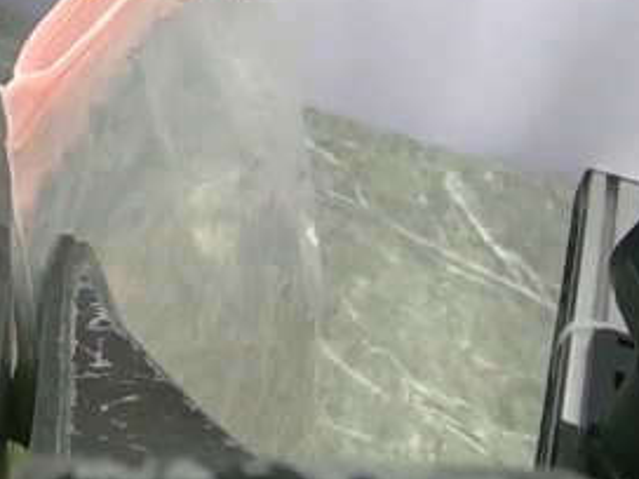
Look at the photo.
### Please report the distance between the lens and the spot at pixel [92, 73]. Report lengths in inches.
about 6.3in

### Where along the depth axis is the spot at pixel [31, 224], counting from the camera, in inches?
about 5.3in

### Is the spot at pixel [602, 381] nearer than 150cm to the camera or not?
yes

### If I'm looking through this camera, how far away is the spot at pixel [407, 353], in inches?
about 23.9in

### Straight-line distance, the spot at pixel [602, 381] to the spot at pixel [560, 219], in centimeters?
about 16.7cm

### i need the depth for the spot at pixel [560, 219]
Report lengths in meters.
about 0.751m

